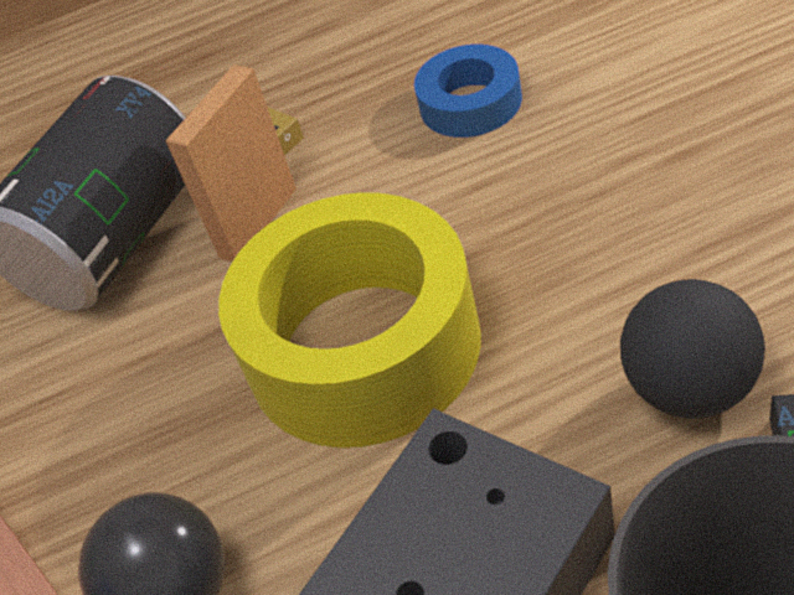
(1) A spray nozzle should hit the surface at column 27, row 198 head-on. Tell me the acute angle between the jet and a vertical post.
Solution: About 13°.
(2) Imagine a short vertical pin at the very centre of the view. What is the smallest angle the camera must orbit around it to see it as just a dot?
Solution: About 43°.
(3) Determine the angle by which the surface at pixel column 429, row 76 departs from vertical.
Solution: About 90°.
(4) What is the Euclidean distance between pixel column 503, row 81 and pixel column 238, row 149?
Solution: About 0.15 meters.
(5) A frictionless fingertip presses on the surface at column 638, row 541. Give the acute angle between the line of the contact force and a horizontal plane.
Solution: About 3°.
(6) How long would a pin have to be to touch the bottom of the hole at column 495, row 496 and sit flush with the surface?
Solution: About 0.01 meters.
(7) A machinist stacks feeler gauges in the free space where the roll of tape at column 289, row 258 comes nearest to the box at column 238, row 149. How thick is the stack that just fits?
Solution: About 0.04 meters.
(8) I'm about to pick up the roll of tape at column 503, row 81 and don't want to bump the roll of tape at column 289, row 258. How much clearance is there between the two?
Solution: About 0.09 meters.
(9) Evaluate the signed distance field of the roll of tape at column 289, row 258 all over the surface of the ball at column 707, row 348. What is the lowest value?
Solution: About 0.07 meters.
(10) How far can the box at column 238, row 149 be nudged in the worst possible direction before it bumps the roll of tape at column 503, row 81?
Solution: About 0.08 meters.
